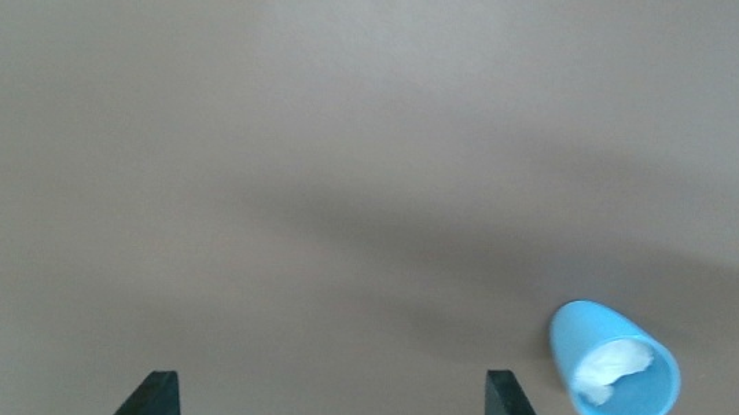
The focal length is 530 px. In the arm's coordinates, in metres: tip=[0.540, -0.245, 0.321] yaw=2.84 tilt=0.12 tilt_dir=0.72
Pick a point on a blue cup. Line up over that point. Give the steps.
Blue cup: pixel (644, 395)
Spot straight below the gripper: (377, 183)
Offset right in the image: about 0.218 m
Offset up in the image: about -0.163 m
Image right, in the arm's axes = (cos(yaw), sin(yaw)) = (cos(2.84), sin(2.84)) = (-0.955, 0.297)
Image up, in the arm's axes = (-sin(yaw), cos(yaw)) = (-0.297, -0.955)
Move = offset right * image right + offset up * image up = 0.218 * (-0.955, 0.297) + (-0.163) * (-0.297, -0.955) = (-0.160, 0.220) m
Target = tip + move = (0.540, -0.245) + (-0.160, 0.220) = (0.380, -0.025) m
Length of the move = sqrt((-0.160)^2 + 0.220^2) = 0.272 m
Lined up before the move (within 0.02 m)? 0.272 >= 0.02, so no
